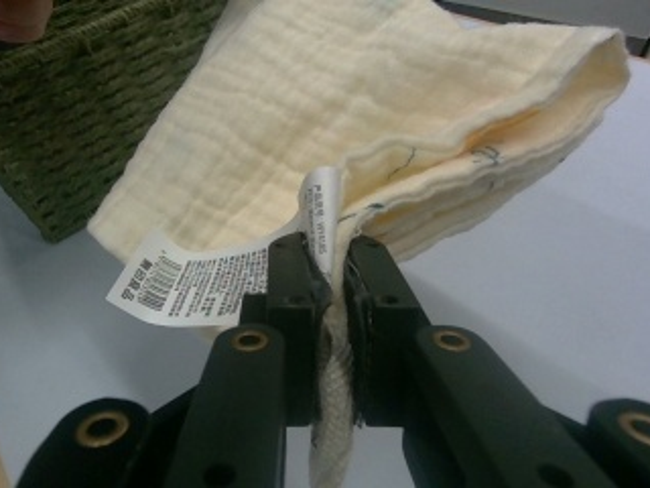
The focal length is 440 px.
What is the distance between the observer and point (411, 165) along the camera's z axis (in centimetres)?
11.7

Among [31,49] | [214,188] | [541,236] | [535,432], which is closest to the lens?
[535,432]

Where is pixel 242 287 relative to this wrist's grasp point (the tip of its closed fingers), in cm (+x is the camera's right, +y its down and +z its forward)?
(-2.0, 0.3, 0.2)

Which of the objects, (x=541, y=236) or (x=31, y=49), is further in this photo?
(x=541, y=236)

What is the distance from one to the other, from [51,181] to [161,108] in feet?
0.285

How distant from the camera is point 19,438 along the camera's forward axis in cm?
21.1

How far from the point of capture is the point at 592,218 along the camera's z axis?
271mm

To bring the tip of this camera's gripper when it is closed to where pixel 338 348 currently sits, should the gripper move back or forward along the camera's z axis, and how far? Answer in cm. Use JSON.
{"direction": "back", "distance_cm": 2.5}

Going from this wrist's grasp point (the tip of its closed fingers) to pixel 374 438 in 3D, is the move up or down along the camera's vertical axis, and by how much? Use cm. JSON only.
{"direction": "down", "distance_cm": 7.8}

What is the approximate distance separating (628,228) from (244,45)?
0.233m

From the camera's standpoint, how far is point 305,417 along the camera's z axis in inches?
3.13

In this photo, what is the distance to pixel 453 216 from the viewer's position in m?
0.129

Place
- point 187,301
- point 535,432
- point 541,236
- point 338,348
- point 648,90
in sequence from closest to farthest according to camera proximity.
point 535,432
point 338,348
point 187,301
point 541,236
point 648,90

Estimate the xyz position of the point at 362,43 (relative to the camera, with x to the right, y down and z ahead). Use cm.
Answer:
(1.2, -6.8, 15.0)

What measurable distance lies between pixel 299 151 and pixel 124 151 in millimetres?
200

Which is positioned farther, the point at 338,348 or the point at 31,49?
the point at 31,49

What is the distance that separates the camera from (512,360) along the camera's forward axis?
0.219m

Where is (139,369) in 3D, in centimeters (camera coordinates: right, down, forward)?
(-10.0, 6.7, 22.9)

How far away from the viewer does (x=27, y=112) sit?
0.237 m

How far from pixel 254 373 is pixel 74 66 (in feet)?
0.837

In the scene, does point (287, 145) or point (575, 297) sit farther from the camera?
point (575, 297)

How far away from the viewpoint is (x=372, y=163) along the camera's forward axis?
117mm

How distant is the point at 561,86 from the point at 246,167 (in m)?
0.091

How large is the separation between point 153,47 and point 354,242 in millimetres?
237

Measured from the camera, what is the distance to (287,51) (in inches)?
6.44

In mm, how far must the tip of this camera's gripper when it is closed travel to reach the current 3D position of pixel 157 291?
51

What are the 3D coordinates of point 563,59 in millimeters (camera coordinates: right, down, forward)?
(58, -45, 112)
